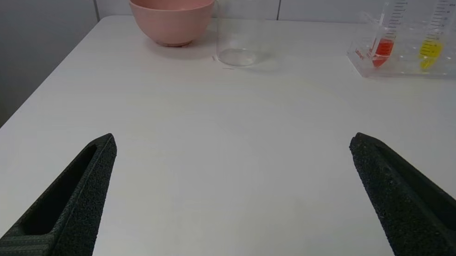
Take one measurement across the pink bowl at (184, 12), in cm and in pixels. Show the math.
Actual span ≈ 12.6 cm
Edge pixels: (134, 16), (210, 16)
Apparent span = 210 - 134 = 76 px
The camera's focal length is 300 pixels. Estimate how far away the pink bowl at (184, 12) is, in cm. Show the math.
Distance from the camera = focal length · actual span / apparent span = 300 · 12.6 / 76 = 49.7 cm
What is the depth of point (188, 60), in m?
0.50
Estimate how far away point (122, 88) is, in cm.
43.3
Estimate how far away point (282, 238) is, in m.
0.26
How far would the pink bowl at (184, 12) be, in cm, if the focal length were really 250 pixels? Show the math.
Distance from the camera = focal length · actual span / apparent span = 250 · 12.6 / 76 = 41.4 cm
